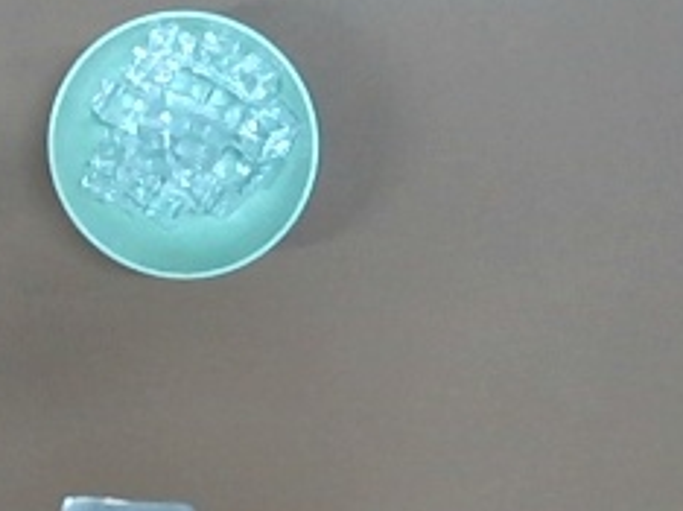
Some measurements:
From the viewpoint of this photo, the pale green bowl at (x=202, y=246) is 596 millimeters away.
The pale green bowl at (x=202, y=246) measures 138 millimeters across.
